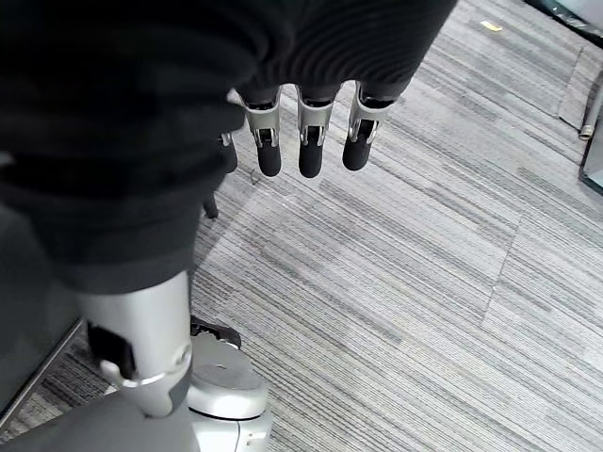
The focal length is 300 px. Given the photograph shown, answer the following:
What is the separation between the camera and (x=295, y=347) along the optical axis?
0.564 metres

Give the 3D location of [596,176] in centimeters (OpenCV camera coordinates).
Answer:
(72.8, -15.1, 68.8)

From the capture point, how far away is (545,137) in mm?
753

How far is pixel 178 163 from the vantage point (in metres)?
0.061

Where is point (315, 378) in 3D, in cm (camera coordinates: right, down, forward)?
(5.2, 25.4, 55.1)

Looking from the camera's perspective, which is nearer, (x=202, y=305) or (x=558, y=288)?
(x=202, y=305)

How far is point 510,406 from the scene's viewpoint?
0.561m

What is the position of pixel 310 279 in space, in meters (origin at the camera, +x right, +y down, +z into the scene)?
(0.048, 0.079, 0.605)

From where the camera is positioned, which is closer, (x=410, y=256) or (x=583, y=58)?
(x=410, y=256)

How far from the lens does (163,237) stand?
0.251 ft

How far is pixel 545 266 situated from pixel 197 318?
0.745m

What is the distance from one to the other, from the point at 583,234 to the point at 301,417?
751 millimetres

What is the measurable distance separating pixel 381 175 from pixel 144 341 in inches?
26.58

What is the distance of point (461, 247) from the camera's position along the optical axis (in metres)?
0.648

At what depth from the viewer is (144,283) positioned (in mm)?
81

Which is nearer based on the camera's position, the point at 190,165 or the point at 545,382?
the point at 190,165

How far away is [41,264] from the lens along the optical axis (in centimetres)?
23.5

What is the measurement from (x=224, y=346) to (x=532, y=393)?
1.999ft

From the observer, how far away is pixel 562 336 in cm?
60.6

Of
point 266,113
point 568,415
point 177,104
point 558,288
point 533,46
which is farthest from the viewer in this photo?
point 533,46

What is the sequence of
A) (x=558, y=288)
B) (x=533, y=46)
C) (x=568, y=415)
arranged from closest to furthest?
(x=568, y=415), (x=558, y=288), (x=533, y=46)

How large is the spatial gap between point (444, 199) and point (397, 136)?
0.189 meters
